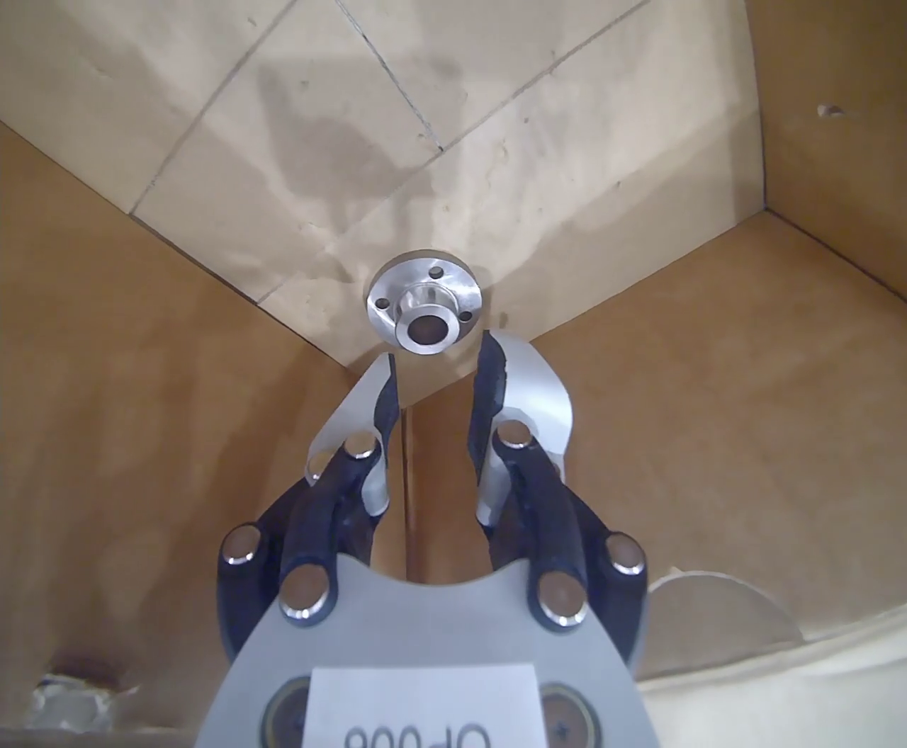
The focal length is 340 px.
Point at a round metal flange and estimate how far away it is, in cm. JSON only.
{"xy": [423, 302], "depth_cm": 15.4}
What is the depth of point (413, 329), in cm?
16.1
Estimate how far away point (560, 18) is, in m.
0.099
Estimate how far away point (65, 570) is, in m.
0.075
